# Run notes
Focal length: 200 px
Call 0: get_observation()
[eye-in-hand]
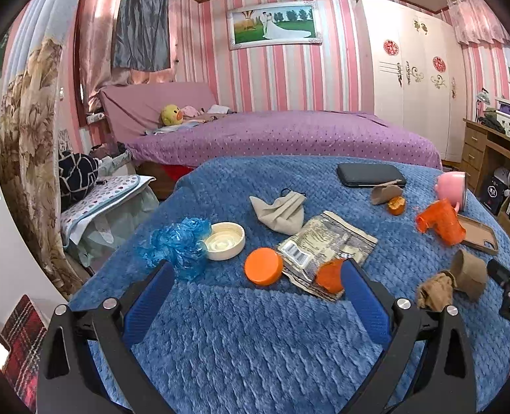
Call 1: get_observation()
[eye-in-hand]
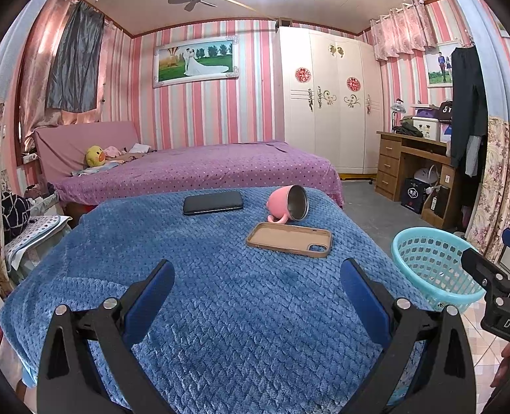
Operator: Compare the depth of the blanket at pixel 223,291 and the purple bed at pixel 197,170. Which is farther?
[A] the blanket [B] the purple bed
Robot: [B] the purple bed
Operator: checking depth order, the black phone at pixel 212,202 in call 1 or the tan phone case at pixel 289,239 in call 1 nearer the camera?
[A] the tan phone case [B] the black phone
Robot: [A] the tan phone case
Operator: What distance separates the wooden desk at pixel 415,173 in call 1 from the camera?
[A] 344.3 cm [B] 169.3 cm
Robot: [B] 169.3 cm
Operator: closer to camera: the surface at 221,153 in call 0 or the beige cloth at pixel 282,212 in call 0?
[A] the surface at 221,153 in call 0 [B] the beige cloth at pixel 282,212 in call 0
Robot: [B] the beige cloth at pixel 282,212 in call 0
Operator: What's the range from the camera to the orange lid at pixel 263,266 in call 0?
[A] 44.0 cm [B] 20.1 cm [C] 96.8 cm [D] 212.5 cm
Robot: [B] 20.1 cm
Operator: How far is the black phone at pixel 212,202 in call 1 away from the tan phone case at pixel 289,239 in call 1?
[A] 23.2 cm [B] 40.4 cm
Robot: [A] 23.2 cm
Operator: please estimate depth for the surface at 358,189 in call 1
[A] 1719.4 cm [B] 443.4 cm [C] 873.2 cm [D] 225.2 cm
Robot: [D] 225.2 cm
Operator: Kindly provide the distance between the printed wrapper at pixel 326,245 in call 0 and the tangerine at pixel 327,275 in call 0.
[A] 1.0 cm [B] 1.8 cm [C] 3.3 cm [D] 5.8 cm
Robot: [D] 5.8 cm
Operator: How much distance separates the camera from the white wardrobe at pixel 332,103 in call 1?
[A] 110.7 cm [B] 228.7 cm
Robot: [B] 228.7 cm
